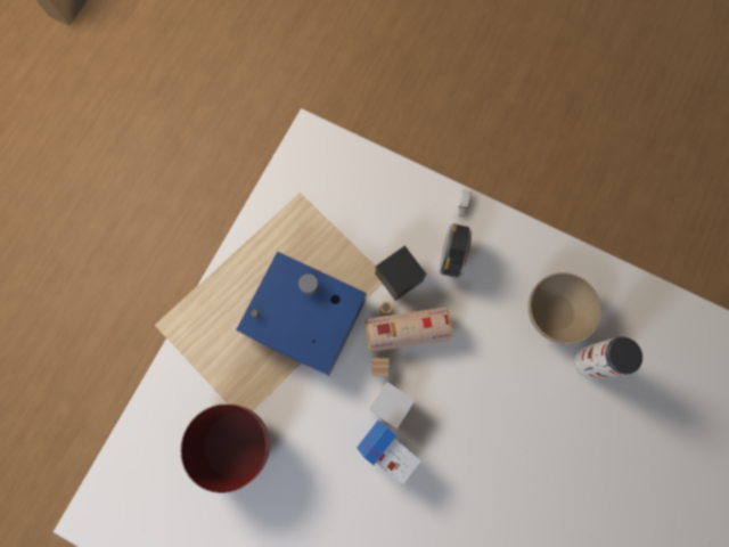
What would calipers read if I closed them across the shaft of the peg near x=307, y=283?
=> Approx. 2.8 centimetres
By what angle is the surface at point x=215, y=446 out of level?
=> Approx. 0°
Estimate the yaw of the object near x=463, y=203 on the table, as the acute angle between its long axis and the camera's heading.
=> Approx. 14°
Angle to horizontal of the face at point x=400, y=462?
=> Approx. 0°
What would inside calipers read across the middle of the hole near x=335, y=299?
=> Approx. 1.5 centimetres
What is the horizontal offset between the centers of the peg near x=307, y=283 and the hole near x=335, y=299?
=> Approx. 4.5 centimetres
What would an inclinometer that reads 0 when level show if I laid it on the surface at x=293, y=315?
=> Approx. 0°
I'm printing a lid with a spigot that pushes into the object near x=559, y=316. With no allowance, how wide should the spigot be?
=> Approx. 10.8 centimetres
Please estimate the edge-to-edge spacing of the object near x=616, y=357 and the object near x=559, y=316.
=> Approx. 1.3 centimetres
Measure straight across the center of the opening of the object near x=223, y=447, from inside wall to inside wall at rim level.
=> Approx. 11.9 centimetres
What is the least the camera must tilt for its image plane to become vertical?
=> Approx. 77°
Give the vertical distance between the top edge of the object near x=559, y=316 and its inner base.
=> Approx. 4.5 centimetres
